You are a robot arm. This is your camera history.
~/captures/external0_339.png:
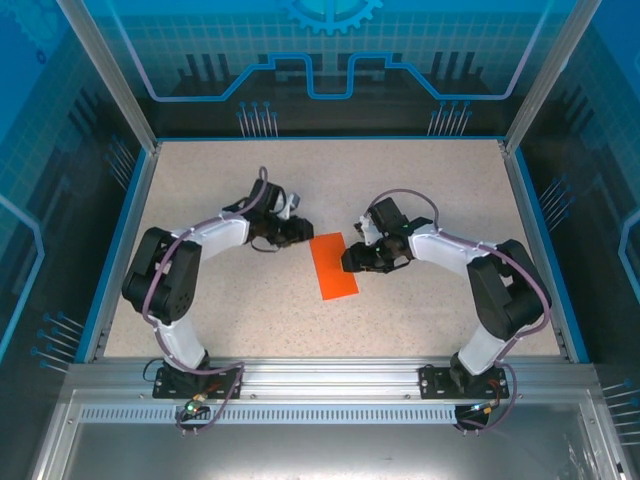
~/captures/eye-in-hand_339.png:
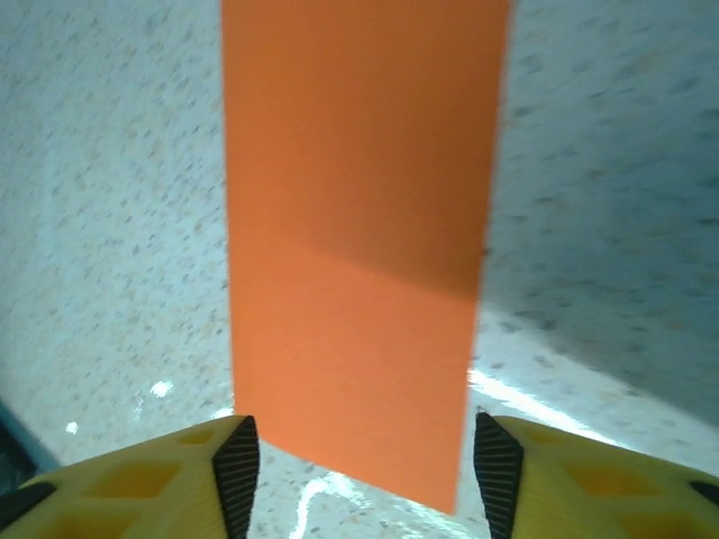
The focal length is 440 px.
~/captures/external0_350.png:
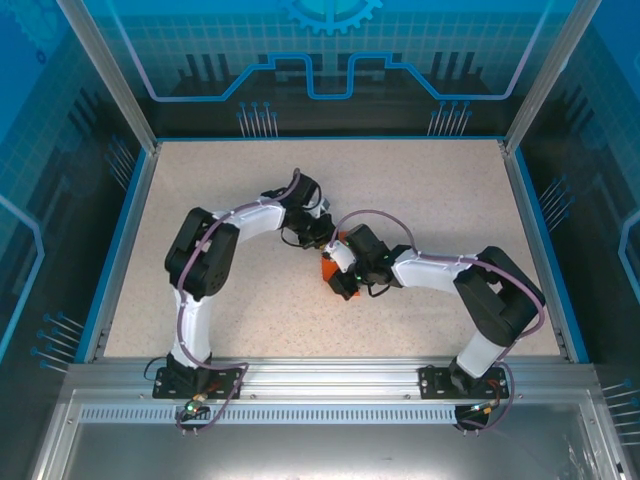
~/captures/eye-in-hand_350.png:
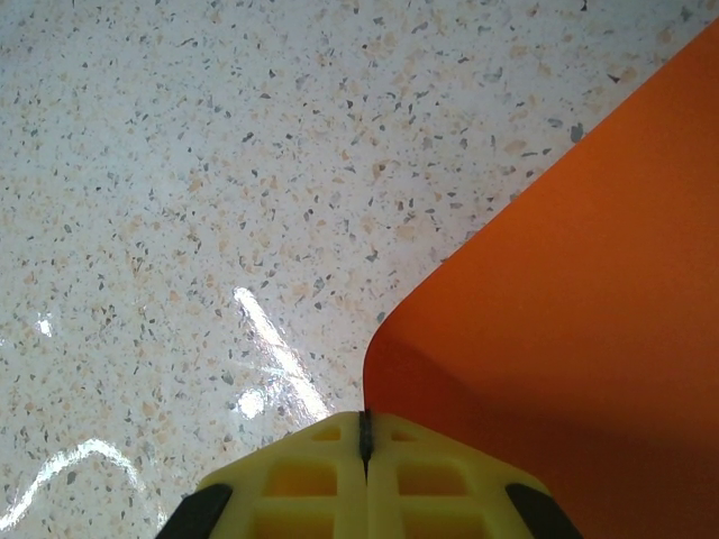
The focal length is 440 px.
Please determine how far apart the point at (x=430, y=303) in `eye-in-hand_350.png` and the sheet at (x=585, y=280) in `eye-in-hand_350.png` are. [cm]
Roughly 3.6 cm.
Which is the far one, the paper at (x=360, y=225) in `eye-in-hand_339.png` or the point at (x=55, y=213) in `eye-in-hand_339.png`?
The point at (x=55, y=213) in `eye-in-hand_339.png`.
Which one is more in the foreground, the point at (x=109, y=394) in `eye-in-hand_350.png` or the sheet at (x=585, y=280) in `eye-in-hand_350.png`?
The sheet at (x=585, y=280) in `eye-in-hand_350.png`.
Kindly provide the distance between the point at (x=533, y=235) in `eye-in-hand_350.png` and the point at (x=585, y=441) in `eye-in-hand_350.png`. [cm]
Roughly 4.6 cm.
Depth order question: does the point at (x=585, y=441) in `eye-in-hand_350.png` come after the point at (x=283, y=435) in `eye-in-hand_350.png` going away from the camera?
No.
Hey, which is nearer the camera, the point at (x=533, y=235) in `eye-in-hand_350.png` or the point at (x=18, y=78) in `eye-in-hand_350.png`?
The point at (x=533, y=235) in `eye-in-hand_350.png`.
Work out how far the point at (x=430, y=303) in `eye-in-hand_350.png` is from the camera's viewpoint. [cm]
Roughly 11.1 cm.
